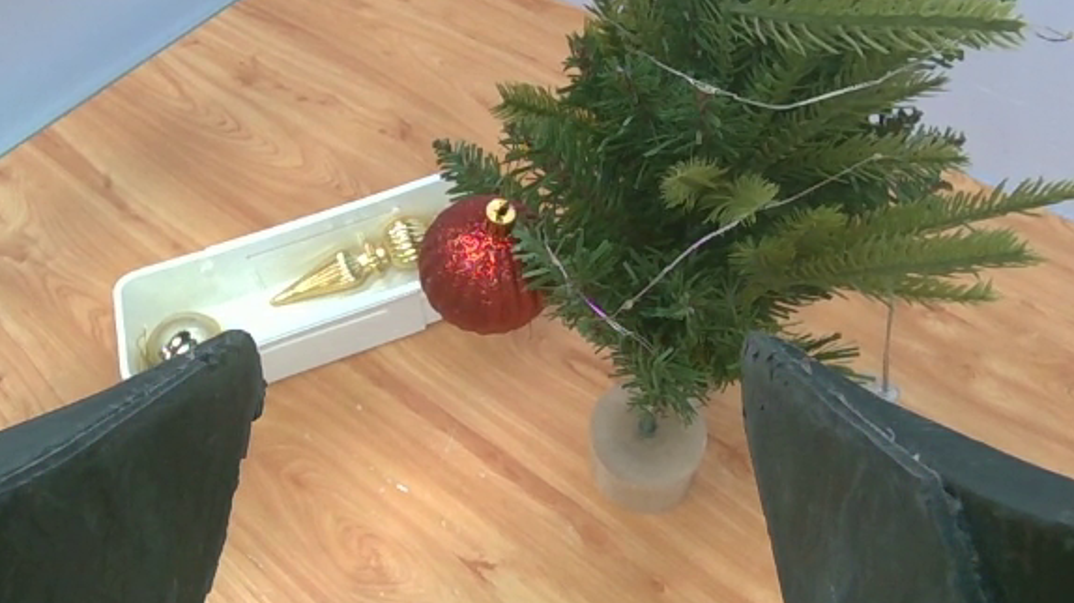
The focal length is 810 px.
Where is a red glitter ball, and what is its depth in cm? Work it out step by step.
Pixel: (483, 298)
Endpoints: (462, 199), (490, 334)
Size in the image = sqrt((490 - 462)**2 + (334 - 199)**2) = 138 px
True size ~ 5.5 cm
Distance = focal length * true size / size in the image = 810 * 5.5 / 138 = 32.3 cm
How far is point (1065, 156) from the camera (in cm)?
61.8
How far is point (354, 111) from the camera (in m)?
0.76
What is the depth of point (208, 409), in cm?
12.6
